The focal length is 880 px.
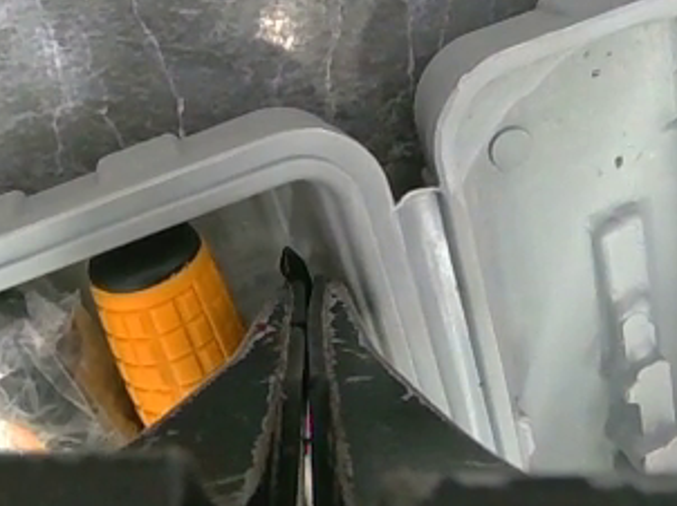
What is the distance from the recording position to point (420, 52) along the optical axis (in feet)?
0.499

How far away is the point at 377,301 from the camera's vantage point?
0.472 ft

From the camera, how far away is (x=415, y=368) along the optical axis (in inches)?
6.02

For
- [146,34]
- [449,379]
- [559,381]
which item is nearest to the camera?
[146,34]

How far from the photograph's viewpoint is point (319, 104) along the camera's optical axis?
15.2cm

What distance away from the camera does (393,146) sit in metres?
0.160

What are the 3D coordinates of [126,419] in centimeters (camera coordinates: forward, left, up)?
(15.7, 3.8, -2.9)

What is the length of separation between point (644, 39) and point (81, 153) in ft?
0.340

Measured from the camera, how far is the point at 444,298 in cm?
15.3

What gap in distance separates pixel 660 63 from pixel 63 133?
11.0cm

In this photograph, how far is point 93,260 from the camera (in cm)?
13.9

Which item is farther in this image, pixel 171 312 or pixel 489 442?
pixel 489 442

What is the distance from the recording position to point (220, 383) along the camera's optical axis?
0.331 feet

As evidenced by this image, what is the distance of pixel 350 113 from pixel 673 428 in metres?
0.106

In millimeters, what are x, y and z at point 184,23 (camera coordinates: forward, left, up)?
(139, 25, 37)

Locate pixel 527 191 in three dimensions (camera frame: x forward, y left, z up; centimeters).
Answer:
(17.0, -3.6, 1.2)

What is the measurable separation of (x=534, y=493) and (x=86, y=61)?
120mm

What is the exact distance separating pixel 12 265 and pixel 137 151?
1.07 inches

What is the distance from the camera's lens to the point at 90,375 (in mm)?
150

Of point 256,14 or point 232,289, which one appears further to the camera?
point 232,289

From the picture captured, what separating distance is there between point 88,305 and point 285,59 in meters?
0.054

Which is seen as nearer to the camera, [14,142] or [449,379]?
[14,142]

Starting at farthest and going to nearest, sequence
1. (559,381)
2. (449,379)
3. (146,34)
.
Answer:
(559,381) → (449,379) → (146,34)
